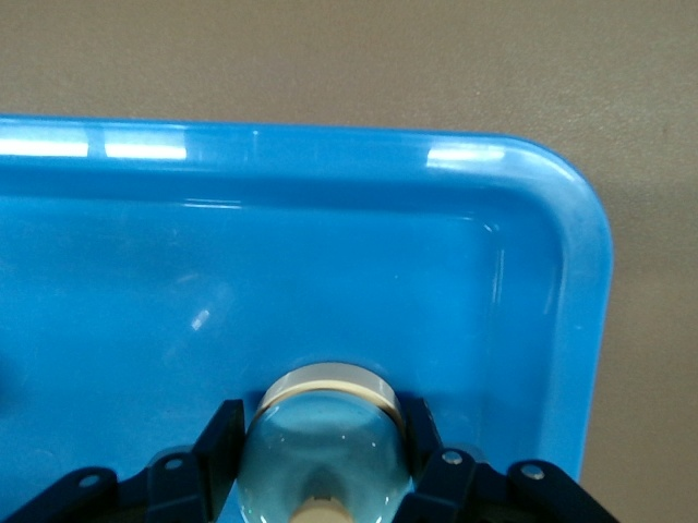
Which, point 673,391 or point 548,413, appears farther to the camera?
point 673,391

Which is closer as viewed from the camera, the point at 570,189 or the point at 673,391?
the point at 570,189

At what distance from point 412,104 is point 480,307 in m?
0.074

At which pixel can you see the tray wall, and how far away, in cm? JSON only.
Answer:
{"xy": [567, 282], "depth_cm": 12.0}

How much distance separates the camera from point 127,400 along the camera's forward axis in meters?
0.162

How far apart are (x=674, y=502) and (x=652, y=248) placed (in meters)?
0.103

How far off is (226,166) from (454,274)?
8.3 centimetres

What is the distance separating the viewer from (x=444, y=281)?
14.8 cm

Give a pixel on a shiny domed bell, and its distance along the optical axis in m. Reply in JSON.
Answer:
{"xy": [325, 429], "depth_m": 0.131}

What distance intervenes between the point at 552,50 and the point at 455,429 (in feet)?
0.451

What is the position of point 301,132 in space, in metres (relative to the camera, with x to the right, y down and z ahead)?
(-0.013, -0.034, 0.109)

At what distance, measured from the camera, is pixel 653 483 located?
0.537 ft

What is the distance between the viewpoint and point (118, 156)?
112 mm

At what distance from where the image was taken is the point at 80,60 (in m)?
0.143

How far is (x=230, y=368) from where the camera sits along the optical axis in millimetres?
158

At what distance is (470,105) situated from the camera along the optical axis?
5.59 inches

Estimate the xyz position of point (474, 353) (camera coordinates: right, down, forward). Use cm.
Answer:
(4.4, 3.3, 15.2)

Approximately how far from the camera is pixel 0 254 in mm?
153

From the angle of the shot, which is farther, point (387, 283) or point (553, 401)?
point (387, 283)
